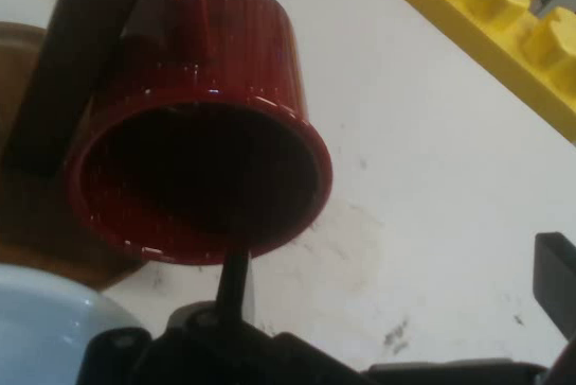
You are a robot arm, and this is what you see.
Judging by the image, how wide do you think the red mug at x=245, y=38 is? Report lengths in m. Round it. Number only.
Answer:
0.09
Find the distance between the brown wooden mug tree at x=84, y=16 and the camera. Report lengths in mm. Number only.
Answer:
219
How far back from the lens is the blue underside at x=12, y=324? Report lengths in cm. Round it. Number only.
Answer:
21
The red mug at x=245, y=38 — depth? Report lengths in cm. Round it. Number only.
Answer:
23
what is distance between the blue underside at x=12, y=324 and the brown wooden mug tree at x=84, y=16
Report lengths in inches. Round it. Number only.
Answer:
4
